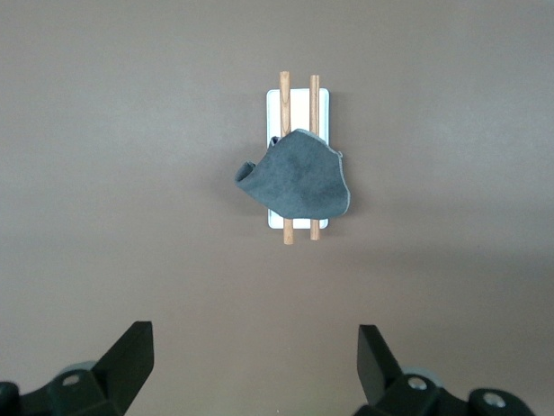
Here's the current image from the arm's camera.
[request] Using depth, how far is the dark grey towel located at (298, 176) from the rack located at (298, 102)?
[A] 4.5cm
[B] 8.7cm
[C] 16.9cm
[D] 2.3cm
[reply] C
[request] Say how far point (184, 335) is from point (201, 367).
[A] 3.6cm
[B] 7.4cm
[reply] B
[request] Tell me the distance from the viewpoint to the dark grey towel located at (298, 176).
[A] 48.9cm
[B] 94.7cm
[reply] A
[request] How far away does the rack located at (298, 102) sit from the point where this was shot?
[A] 59.1cm
[B] 185.5cm
[C] 33.4cm
[D] 104.7cm
[reply] A
